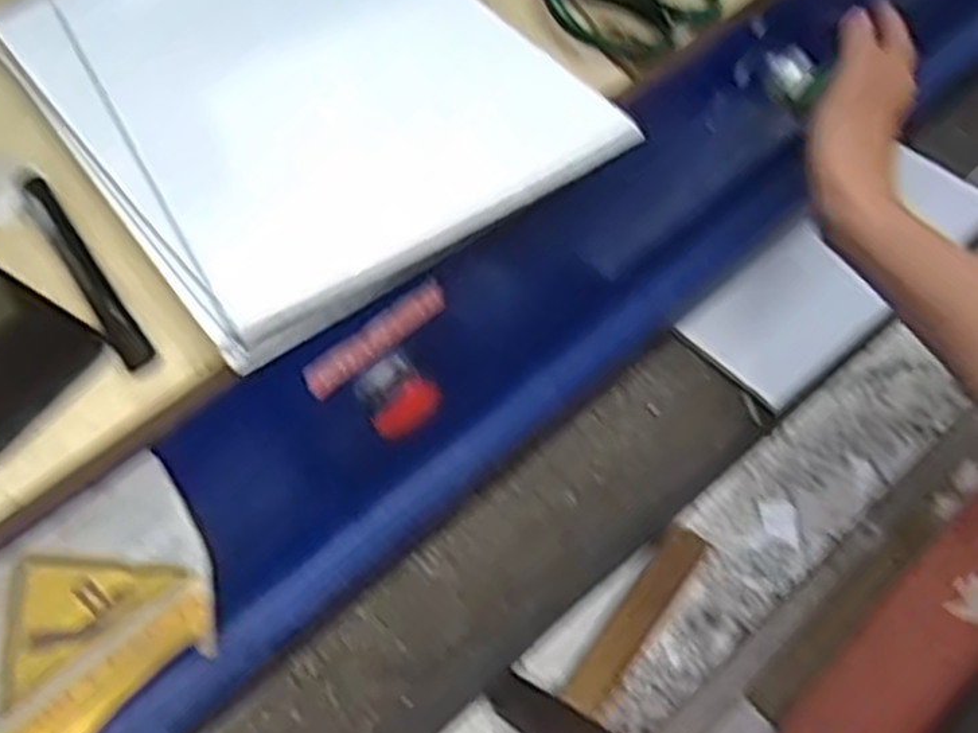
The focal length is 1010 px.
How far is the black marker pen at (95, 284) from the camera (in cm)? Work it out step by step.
Opposite edges: (24, 180), (144, 365)
Actual size across the line of sight ~ 10.7 cm
Size in pixels = sqrt((144 - 24)**2 + (365 - 180)**2) = 221 px
Distance from the camera = focal length * actual size / size in pixels = 1010 * 10.7 / 221 = 48.9 cm
